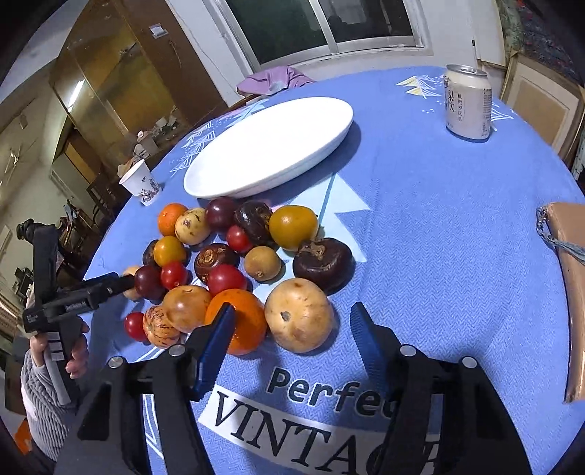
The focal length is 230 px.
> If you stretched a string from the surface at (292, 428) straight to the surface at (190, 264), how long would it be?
192mm
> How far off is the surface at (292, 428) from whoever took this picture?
104mm
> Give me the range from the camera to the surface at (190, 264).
229mm
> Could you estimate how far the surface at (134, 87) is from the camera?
891mm
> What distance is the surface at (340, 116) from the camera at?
264mm
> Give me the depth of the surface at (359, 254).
163mm
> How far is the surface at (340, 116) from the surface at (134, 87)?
1538mm
